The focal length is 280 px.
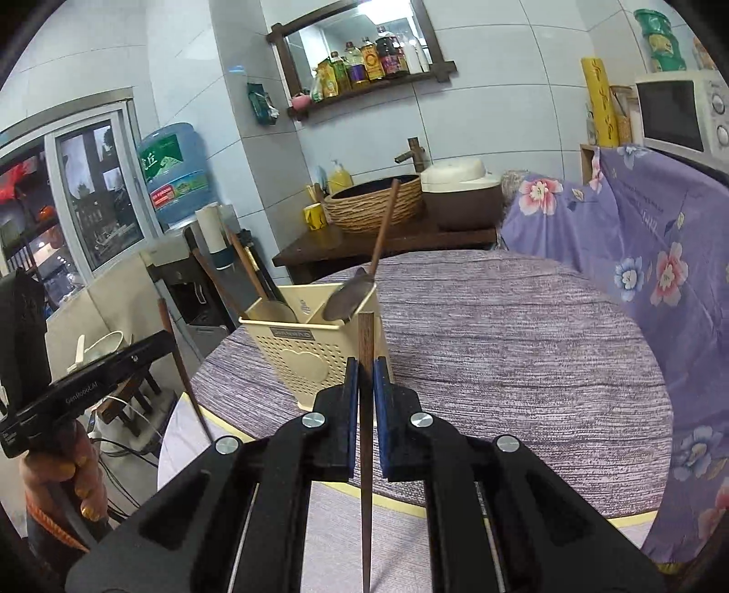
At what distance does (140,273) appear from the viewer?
90.1 centimetres

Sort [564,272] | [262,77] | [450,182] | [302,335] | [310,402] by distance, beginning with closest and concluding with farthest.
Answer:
[302,335] → [310,402] → [564,272] → [450,182] → [262,77]

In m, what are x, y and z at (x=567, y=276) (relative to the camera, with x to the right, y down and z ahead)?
(0.360, -0.032, 0.408)

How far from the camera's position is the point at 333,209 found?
35.86 inches

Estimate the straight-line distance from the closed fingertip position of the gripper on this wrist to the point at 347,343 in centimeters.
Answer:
10.4

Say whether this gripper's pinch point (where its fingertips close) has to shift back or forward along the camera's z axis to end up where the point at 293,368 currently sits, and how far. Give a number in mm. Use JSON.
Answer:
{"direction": "forward", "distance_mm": 163}

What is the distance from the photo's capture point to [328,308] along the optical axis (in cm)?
19.8

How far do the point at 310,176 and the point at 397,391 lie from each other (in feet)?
4.466

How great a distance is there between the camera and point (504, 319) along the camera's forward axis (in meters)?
0.388

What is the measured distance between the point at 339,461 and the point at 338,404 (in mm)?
24

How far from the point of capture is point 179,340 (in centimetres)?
107.2

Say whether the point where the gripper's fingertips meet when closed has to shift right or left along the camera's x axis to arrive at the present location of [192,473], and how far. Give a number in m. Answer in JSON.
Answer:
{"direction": "left", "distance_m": 0.044}

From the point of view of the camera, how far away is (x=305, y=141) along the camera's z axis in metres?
1.188

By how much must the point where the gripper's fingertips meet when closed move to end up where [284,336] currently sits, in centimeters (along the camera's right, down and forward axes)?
(-7.8, 0.3, 13.0)

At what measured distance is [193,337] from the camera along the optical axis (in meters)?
1.123

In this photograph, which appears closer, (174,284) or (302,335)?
(302,335)

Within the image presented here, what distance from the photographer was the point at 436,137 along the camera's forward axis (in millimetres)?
1019

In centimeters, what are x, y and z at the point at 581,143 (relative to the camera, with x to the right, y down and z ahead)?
(91.4, -64.2, 79.1)

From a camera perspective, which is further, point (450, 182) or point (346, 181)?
point (346, 181)

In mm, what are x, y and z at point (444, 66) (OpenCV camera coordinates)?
(308, -889, 796)

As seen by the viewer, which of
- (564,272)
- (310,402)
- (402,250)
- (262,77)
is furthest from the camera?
(262,77)

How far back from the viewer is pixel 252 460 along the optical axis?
6.3 centimetres

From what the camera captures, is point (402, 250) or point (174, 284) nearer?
point (402, 250)

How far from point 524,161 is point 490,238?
1.824 feet

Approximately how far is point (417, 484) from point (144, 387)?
79.2 cm

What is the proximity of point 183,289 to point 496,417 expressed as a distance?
1178mm

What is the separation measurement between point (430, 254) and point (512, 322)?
320 millimetres
